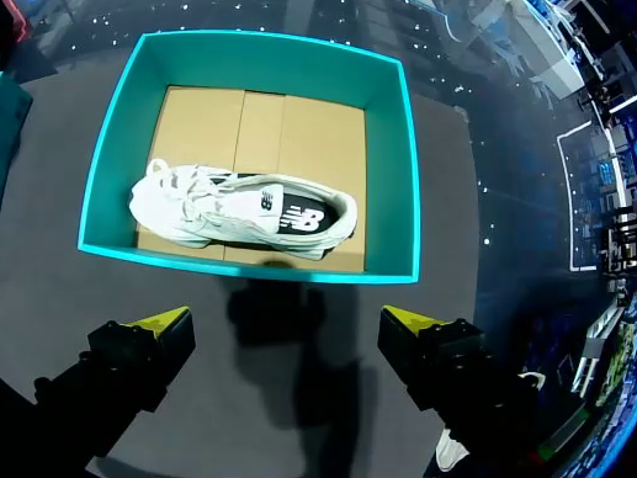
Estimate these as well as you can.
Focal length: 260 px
Q: the white sneaker seen at (245,212), width
A. 7.8 centimetres B. 15.4 centimetres C. 3.9 centimetres
A: A. 7.8 centimetres
Q: How far off is the white sneaker seen at (245,212) from whoever took this picture?
A. 49.0 centimetres B. 86.7 centimetres C. 27.7 centimetres
A: C. 27.7 centimetres
